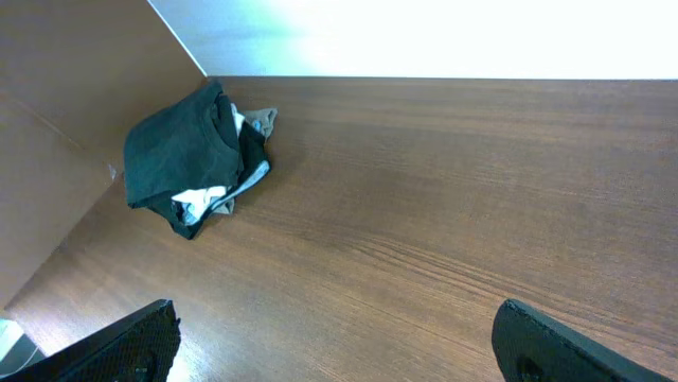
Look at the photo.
**Question:** Less than 0.3 m from the camera: is that where the spot at pixel (443, 301) is?
**Answer:** Nope

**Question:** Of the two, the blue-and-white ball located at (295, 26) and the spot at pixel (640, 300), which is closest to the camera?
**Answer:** I don't see the blue-and-white ball anywhere in the frame.

**Question:** Where in the image can you see a brown panel?
**Answer:** (64, 126)

